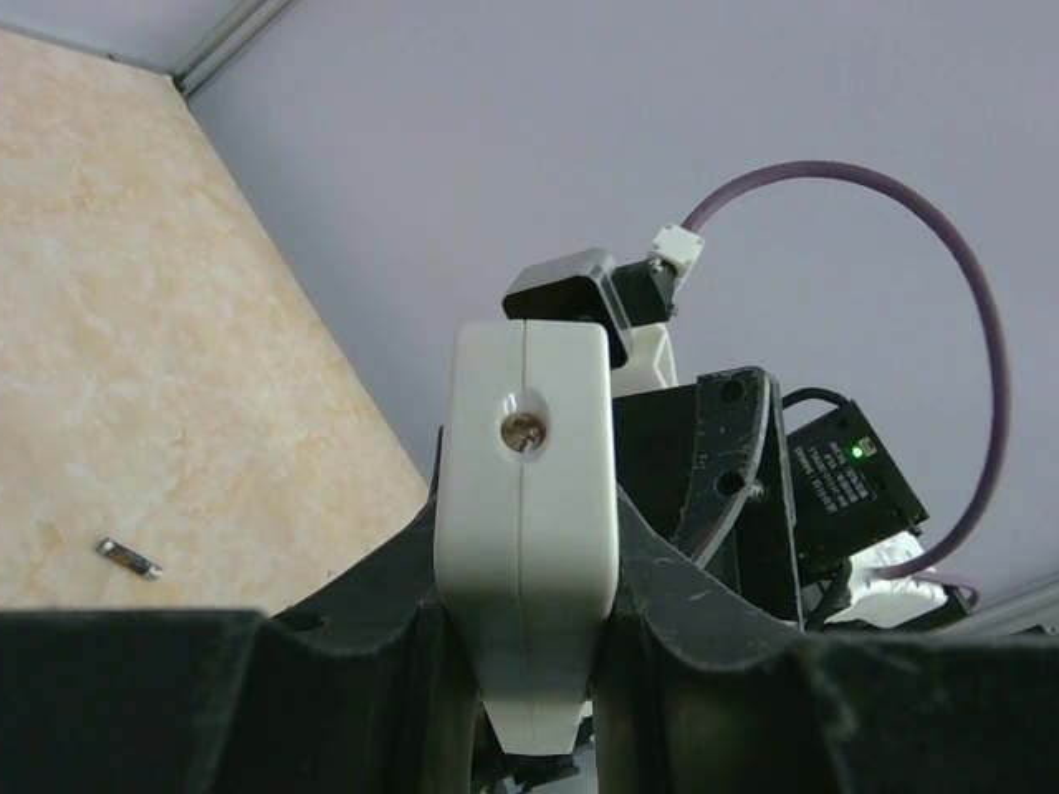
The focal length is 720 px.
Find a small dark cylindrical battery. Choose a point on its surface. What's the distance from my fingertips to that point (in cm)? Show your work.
Where the fingertips would meet: pixel (531, 490), depth ≈ 14.9 cm
Small dark cylindrical battery: pixel (118, 553), depth ≈ 46.7 cm
Ahead = object depth - fingertip depth = 46.7 - 14.9 = 31.8 cm
Right of the fingertips ≈ -27.2 cm
Down from the fingertips ≈ 8.4 cm
Distance = √(ahead² + right² + down²) = √(31.8² + (-27.2)² + 8.4²) = 42.7 cm
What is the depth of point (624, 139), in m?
0.77
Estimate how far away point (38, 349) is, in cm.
49.6
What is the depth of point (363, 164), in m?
0.85
